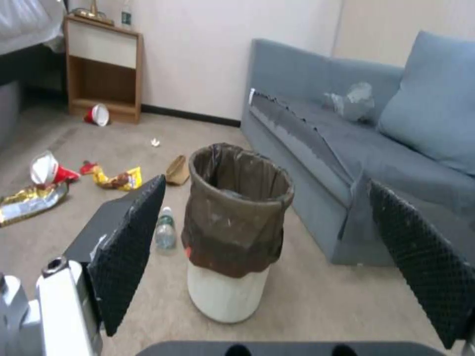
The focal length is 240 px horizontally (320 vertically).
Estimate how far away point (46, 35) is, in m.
1.085
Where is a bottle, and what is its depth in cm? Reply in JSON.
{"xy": [166, 234], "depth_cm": 68.7}
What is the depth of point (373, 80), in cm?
141.1
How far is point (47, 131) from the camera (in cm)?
114.3
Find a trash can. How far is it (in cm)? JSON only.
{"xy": [245, 244], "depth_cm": 46.4}
